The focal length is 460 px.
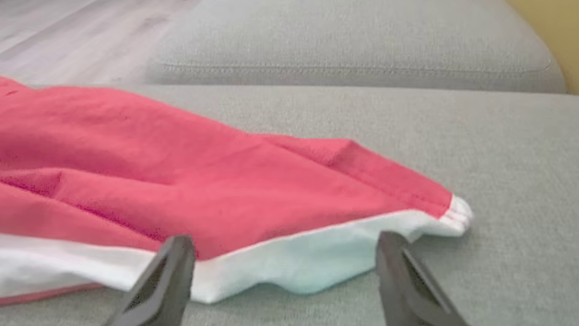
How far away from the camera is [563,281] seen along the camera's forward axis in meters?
0.201

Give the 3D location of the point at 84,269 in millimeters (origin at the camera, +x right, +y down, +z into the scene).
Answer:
(-87, 45, 187)

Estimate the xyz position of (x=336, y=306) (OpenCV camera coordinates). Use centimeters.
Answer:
(2.0, 6.1, 18.9)

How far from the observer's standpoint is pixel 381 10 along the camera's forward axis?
2.151ft

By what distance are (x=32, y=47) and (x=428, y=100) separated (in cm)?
185.4

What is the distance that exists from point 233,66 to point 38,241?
16.73 inches

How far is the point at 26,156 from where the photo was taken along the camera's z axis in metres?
0.240

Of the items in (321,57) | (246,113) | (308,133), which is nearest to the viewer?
(308,133)

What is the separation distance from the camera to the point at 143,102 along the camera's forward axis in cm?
26.0

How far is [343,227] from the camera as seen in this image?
196 mm

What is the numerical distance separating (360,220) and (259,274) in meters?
0.050

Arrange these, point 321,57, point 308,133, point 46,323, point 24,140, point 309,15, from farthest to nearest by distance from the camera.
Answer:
point 309,15
point 321,57
point 308,133
point 24,140
point 46,323

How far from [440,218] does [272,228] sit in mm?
83

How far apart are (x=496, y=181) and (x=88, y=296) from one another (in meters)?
0.227

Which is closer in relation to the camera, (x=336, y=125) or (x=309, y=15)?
(x=336, y=125)

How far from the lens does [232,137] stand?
0.247 m

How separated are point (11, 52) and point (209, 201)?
1907 millimetres

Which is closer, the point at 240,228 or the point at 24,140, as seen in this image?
the point at 240,228

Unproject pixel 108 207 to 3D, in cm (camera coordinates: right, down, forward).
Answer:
(-8.4, 2.1, 20.8)

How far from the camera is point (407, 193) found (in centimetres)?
22.9

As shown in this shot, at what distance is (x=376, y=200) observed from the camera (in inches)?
8.33

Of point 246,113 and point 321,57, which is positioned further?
point 321,57

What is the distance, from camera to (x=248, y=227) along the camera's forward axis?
19.3 cm
